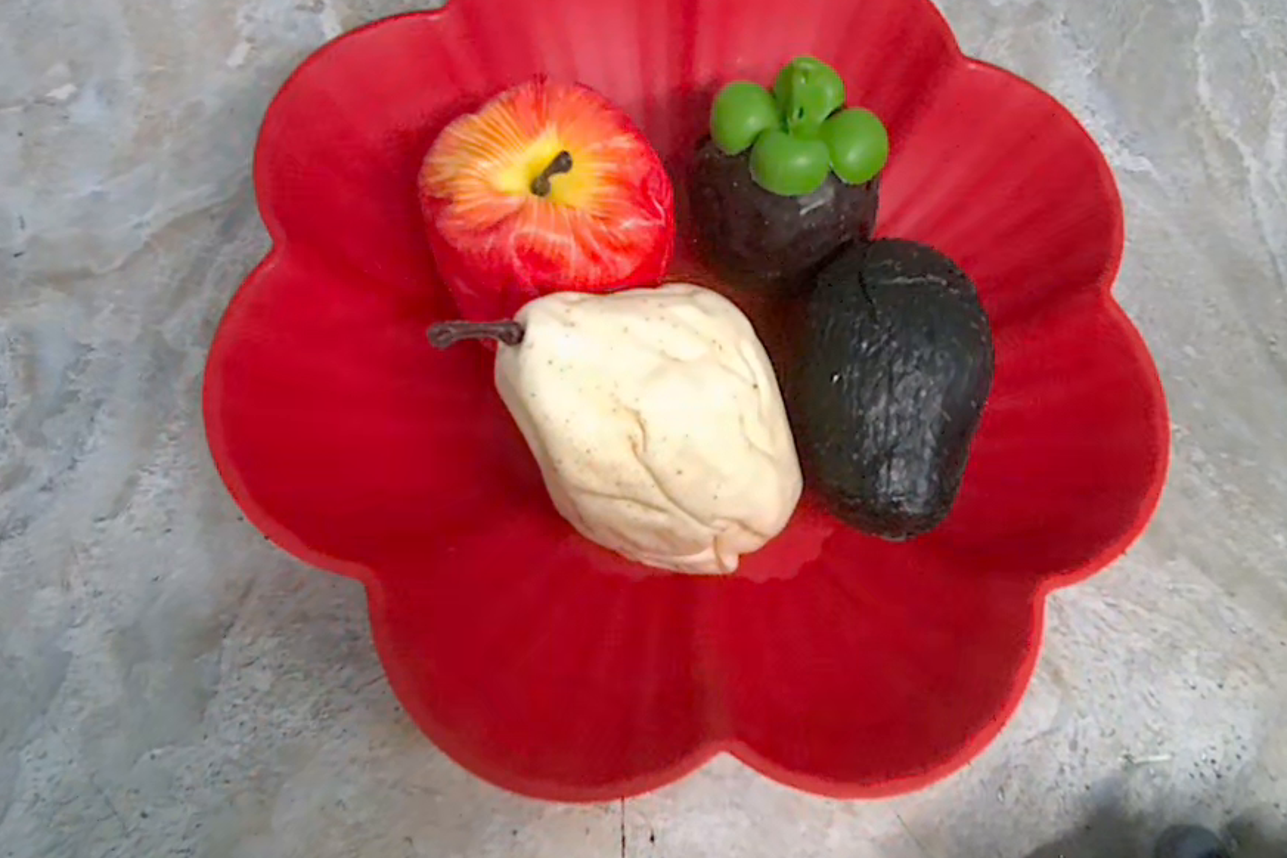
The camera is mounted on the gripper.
Input: Is the dark bumpy avocado-like fruit at pixel (x=898, y=328) the wrong answer to 'which is more to the left in this image, the dark bumpy avocado-like fruit at pixel (x=898, y=328) or the apple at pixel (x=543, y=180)?'
Output: yes
Input: Suppose the apple slid a tiny bit right within the picture. Would its on-screen distance from the dark bumpy avocado-like fruit at pixel (x=898, y=328) grow?
Output: no
Input: If y grows downward from the top of the photo, does the dark bumpy avocado-like fruit at pixel (x=898, y=328) have a bigger y than the apple?
Output: yes
